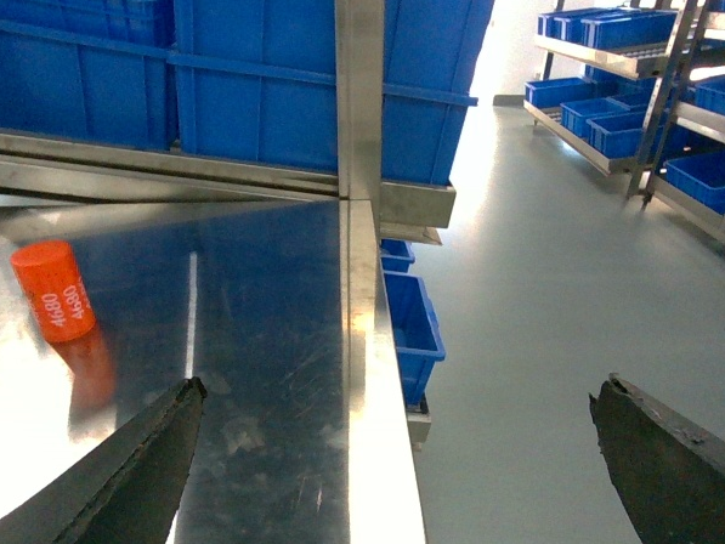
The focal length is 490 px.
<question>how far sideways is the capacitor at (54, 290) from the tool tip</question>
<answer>Left by 27.8 cm</answer>
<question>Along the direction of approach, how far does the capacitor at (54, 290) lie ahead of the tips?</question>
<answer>Around 28.6 cm</answer>
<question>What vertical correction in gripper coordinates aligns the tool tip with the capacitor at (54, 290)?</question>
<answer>Down by 15.2 cm</answer>
